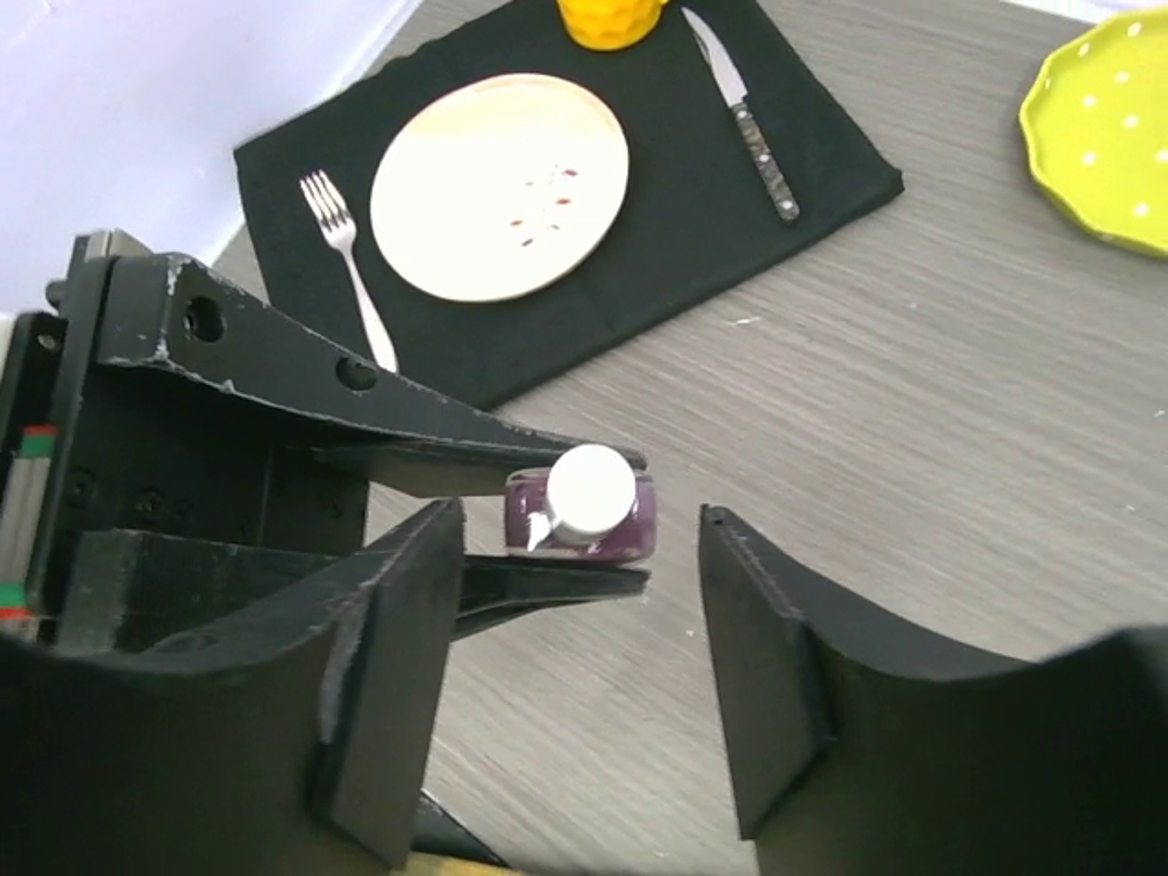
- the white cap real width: 0.6 in
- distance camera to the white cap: 4.8 in
